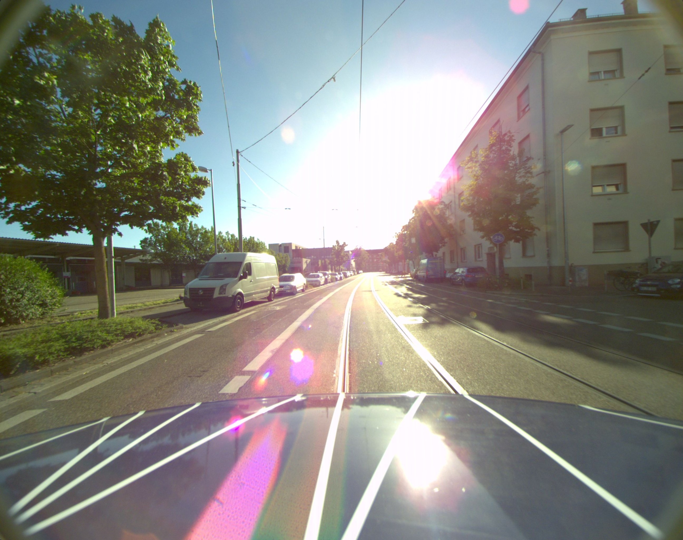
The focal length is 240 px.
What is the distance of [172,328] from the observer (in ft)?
23.9

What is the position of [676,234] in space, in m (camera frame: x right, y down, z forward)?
(18.22, -2.07, 13.09)

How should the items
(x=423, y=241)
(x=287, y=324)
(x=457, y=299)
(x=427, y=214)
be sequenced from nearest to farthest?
1. (x=287, y=324)
2. (x=457, y=299)
3. (x=423, y=241)
4. (x=427, y=214)

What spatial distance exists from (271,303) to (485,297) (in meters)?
11.2

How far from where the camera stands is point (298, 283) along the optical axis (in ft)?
58.2

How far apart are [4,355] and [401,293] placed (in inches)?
613

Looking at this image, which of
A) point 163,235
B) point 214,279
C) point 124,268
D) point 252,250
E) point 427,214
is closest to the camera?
point 214,279

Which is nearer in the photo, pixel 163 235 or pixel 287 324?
pixel 287 324

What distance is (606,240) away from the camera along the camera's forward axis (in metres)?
13.4

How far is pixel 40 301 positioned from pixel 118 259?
31543 mm

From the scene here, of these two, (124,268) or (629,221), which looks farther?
(124,268)

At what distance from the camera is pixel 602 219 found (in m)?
13.3

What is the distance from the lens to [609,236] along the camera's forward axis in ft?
44.0

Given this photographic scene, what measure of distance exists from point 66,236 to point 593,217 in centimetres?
2175

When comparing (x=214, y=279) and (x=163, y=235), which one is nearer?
(x=214, y=279)

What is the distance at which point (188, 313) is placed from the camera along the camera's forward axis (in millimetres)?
9840

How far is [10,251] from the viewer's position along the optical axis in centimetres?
2168

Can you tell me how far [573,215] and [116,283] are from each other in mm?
45852

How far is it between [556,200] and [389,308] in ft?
39.6

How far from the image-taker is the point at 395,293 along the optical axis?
1639cm

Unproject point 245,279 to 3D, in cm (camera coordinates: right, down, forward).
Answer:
(-408, 27, 1003)

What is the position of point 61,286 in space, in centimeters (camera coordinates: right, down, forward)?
(-959, 46, 817)

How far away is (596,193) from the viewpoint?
1379cm
